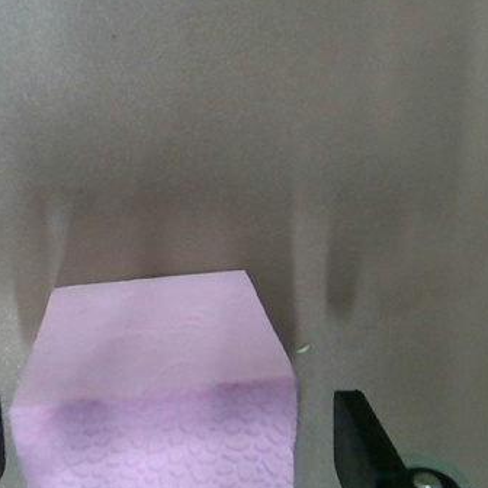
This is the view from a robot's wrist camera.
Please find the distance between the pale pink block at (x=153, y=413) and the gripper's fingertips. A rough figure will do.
Roughly 0.05 m.
